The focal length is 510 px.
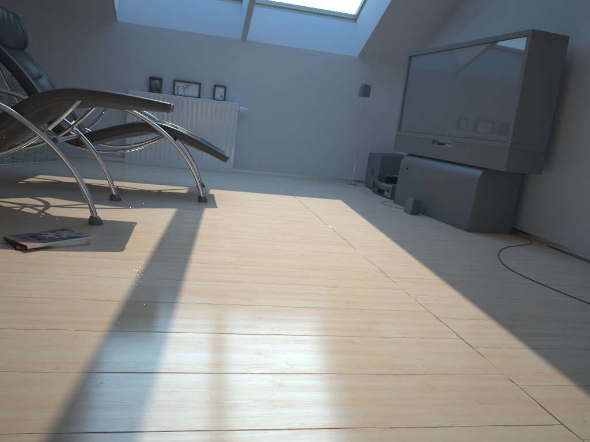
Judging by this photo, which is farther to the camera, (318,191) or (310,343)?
(318,191)

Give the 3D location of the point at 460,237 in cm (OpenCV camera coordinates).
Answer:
(117, 12, 360)

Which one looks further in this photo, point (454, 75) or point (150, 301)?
point (454, 75)

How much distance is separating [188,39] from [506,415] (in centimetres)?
530

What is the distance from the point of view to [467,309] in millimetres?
2087

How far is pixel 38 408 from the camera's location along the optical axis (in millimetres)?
1107

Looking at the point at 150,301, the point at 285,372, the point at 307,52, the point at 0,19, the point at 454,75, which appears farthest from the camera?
the point at 307,52

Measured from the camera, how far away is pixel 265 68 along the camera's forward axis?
19.3ft

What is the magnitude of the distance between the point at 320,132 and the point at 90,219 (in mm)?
3831

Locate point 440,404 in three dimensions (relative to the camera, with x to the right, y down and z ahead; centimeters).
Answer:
(38, 47, 132)

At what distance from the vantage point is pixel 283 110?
6.02 m

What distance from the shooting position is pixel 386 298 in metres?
2.10

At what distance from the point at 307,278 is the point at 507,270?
4.13 feet

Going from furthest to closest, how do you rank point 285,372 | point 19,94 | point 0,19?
point 0,19 > point 19,94 > point 285,372

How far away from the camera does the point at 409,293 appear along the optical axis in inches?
86.7

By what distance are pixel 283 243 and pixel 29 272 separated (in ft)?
4.32

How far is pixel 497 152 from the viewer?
364 centimetres

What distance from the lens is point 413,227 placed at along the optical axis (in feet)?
12.5

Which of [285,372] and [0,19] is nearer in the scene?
[285,372]

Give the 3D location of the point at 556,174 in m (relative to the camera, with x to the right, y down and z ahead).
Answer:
(1.86, -0.33, 3.64)

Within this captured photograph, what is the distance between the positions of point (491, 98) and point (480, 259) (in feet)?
4.60

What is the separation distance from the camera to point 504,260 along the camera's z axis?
3054 millimetres

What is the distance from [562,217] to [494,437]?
2.80 meters
